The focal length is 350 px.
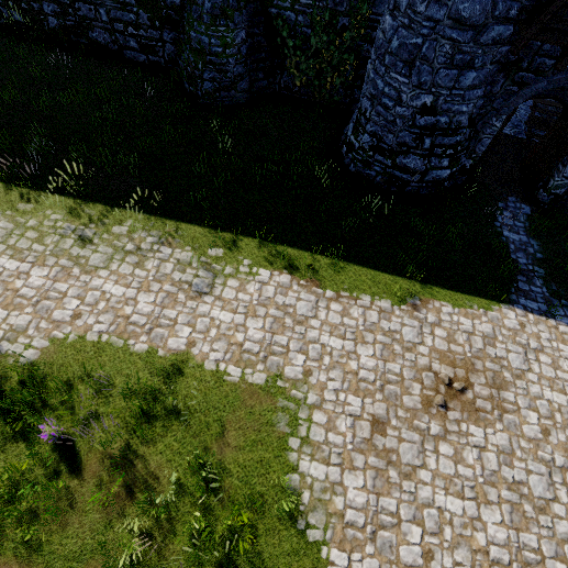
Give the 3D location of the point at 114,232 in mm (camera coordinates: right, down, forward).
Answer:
(-4695, -1450, 9771)

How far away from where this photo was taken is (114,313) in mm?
8471

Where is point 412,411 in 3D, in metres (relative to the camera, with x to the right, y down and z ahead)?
(2.88, 2.84, 7.97)

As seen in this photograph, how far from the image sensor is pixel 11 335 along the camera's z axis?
7940 mm

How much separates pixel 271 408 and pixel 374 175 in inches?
334

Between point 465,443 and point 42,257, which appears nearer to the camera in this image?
point 465,443

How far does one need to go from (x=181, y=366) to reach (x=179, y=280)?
7.63 ft

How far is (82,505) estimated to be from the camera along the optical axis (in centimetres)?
650

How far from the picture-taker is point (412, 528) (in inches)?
269

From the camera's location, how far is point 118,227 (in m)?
9.86

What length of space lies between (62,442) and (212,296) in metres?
4.21

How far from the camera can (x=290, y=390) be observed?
7.94 metres

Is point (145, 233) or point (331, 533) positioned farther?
point (145, 233)

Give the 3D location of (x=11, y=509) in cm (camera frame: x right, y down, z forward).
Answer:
(-454, 374, 609)

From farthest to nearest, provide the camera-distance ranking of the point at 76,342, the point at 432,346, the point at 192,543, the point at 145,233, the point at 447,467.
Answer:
the point at 145,233, the point at 432,346, the point at 76,342, the point at 447,467, the point at 192,543

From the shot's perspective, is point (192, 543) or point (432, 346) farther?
point (432, 346)

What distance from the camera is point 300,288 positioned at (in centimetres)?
935

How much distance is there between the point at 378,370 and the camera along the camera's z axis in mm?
8379

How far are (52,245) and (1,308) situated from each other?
1941mm

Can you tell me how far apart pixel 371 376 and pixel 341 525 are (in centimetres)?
298

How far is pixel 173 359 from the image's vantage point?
7862 millimetres

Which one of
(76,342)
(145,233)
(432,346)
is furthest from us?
(145,233)

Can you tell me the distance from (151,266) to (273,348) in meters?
3.93
